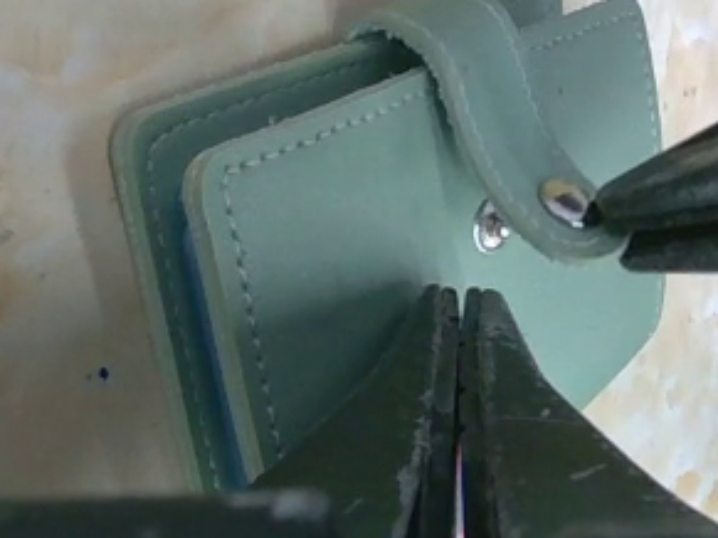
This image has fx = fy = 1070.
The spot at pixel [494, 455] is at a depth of 0.088 meters.
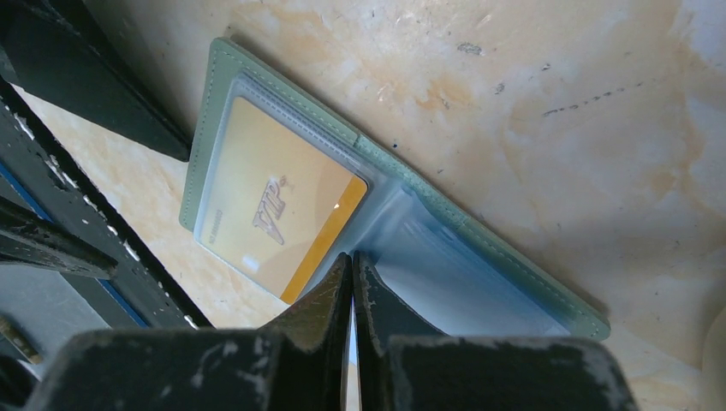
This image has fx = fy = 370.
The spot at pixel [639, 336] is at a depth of 0.118 meters.
